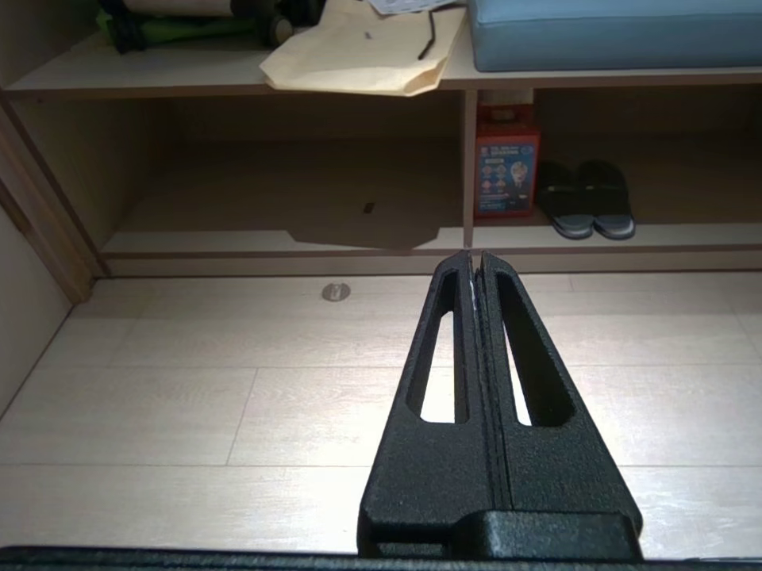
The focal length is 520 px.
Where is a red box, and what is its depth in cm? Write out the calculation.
Location: (506, 129)
Edges: (507, 105), (507, 216)
Apparent span = 216 − 105 = 111 px
Actual span ≈ 23.1 cm
Distance from the camera = focal length × actual span / apparent span = 520 × 23.1 / 111 = 108.2 cm
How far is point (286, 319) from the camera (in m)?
1.036
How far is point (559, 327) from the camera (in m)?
0.994
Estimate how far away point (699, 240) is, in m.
1.071
